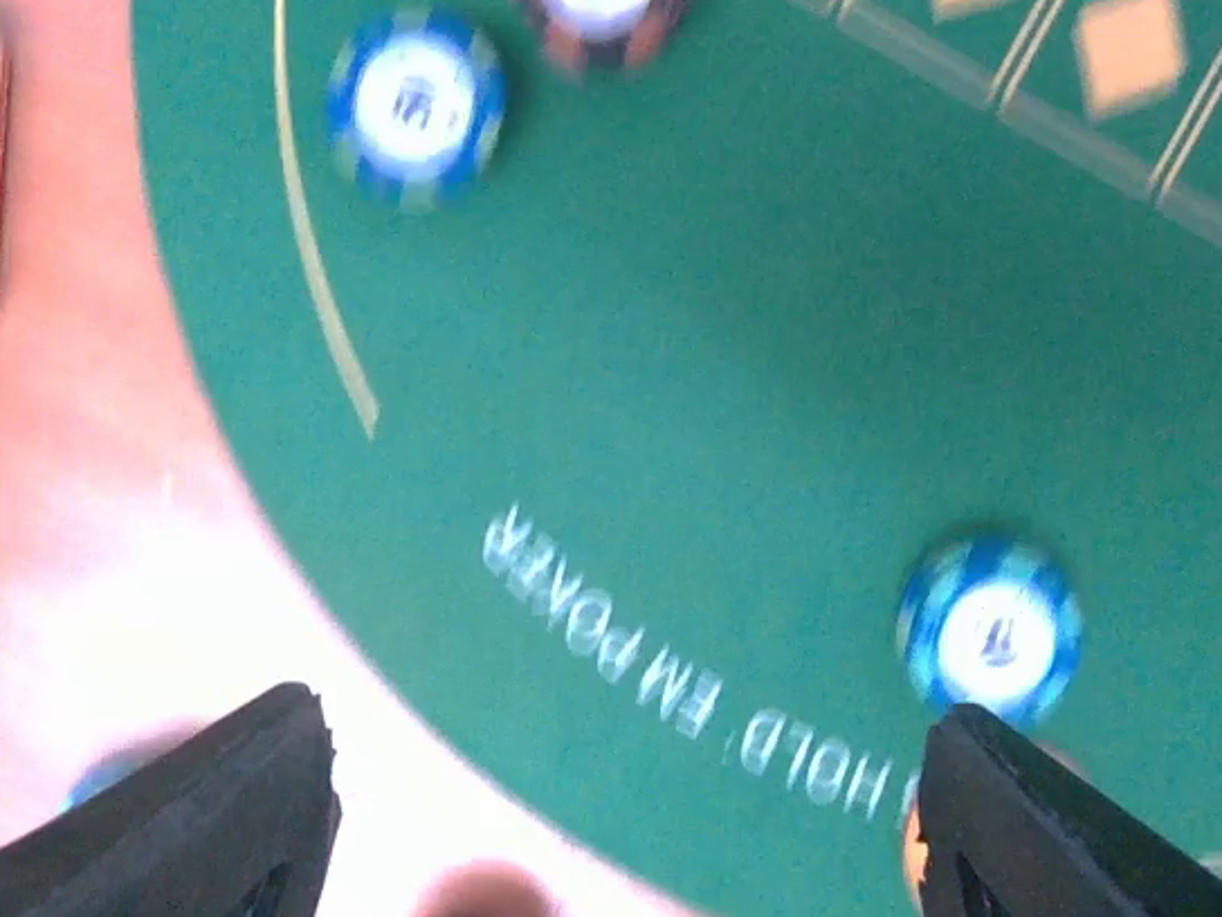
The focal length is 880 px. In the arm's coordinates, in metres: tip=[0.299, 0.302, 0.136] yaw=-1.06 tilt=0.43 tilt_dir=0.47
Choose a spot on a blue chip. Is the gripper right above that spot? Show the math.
Blue chip: pixel (991, 625)
Where the gripper would land: (628, 558)
Offset right in the image ≈ 0.084 m
Offset up in the image ≈ -0.013 m
Image right, in the arm's axes = (cos(yaw), sin(yaw)) = (cos(-1.06), sin(-1.06)) = (0.489, -0.872)
Image up, in the arm's axes = (-sin(yaw), cos(yaw)) = (0.872, 0.489)
Move = offset right × image right + offset up × image up = 0.084 × (0.489, -0.872) + (-0.013) × (0.872, 0.489) = (0.030, -0.080) m
New position = tip + move = (0.299, 0.302) + (0.030, -0.080) = (0.329, 0.222) m
Length of the move = √(0.030² + (-0.080)²) = 0.085 m
Lined up (within 0.02 m)? 0.085 ≥ 0.02, so no
